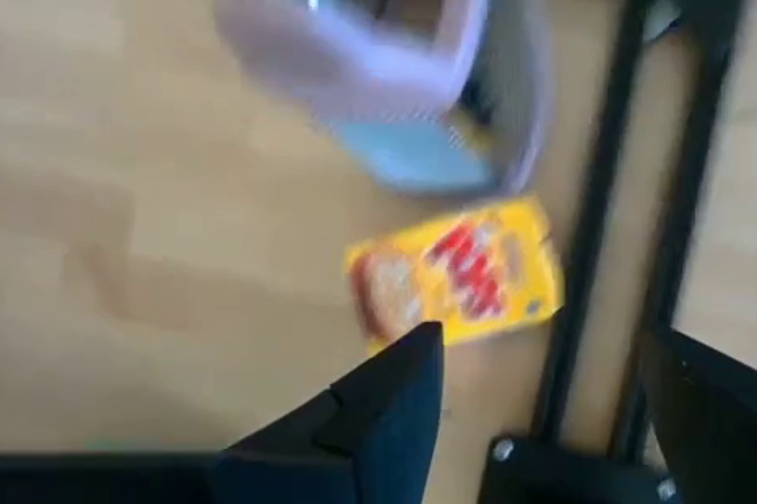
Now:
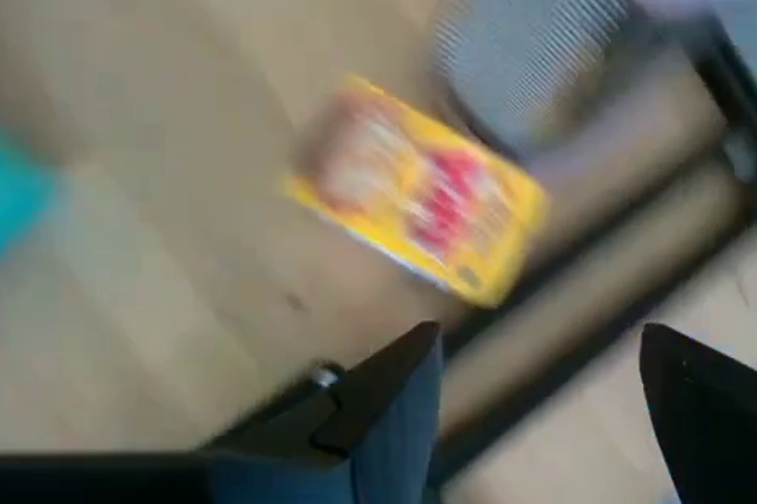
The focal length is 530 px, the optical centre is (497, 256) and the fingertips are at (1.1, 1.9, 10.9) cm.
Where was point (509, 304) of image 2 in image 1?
[578, 297]
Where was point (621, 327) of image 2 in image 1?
[677, 239]
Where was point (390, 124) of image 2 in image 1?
[391, 258]
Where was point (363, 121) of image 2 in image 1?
[374, 273]
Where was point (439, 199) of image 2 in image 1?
[465, 273]
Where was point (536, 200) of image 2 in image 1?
[532, 209]
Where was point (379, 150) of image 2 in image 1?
[400, 280]
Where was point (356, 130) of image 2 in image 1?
[376, 283]
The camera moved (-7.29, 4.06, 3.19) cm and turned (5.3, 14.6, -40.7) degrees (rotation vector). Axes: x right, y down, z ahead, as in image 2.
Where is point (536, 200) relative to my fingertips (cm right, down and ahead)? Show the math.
Match in image 1: (532, 209)
Lens distortion: small
With the camera's turn undone = (532, 209) rotated by (-5.3, -14.6, 40.7) degrees = (413, 242)
Shift in x = 413 - 536 = -123 px
Pixels from centre = 413 - 497 = -84 px
Depth = (focal length * move right - pixels from centre * move ahead) / shift = (530 * (-7.29) - (-84) * 3.19) / (-123) = (-3863.7 - (-267.96)) / (-123) = -3595.74 / (-123) = 29.2 cm
Right of the camera = (x - centre x) * depth / focal length = (536 - 497) * 29.2 / 530 = 2.1 cm
Down from the camera = (y - centre y) * depth / focal length = (200 - 256) * 29.2 / 530 = -3.1 cm
From the fingertips = (right, down, depth) - fingertips = (2.1, -3.1, 29.2) - (1.1, 1.9, 10.9) = (1.0, -5.0, 18.3) cm
Would closing now pinch that exact spot? no
